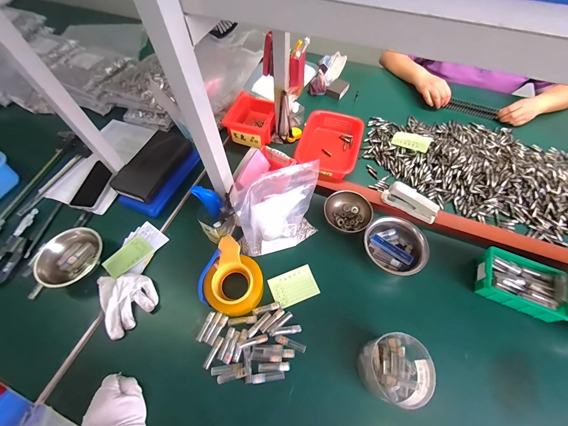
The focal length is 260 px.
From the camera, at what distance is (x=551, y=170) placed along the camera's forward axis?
2.028ft

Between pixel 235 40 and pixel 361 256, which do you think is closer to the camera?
pixel 361 256

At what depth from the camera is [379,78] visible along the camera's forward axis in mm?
830

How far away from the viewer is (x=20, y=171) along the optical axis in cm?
65.5

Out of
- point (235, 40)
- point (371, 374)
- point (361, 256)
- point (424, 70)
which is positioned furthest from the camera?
point (424, 70)

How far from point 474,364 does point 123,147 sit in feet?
3.205

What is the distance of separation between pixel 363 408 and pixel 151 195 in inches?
23.68

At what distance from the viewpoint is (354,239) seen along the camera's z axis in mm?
580

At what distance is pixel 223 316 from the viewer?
50.2 cm

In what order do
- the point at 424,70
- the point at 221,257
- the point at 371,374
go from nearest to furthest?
the point at 371,374
the point at 221,257
the point at 424,70

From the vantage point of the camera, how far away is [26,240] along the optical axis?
56.2 centimetres

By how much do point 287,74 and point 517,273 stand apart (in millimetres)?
644

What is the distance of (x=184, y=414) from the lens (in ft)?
1.496

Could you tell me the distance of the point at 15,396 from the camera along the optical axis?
1.961 ft

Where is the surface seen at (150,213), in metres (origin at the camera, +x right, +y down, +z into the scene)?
(-0.311, 0.001, 0.595)

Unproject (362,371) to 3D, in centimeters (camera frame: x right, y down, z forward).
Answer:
(13.6, 27.5, 44.5)

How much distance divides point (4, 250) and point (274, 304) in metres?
0.587

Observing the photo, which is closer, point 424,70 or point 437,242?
point 437,242

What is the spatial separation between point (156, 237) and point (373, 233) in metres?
0.490

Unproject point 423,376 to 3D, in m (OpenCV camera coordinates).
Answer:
(0.228, 0.268, 0.421)

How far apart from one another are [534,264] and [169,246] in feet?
2.502

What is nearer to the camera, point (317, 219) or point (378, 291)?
point (378, 291)

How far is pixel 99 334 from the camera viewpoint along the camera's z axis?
0.481m
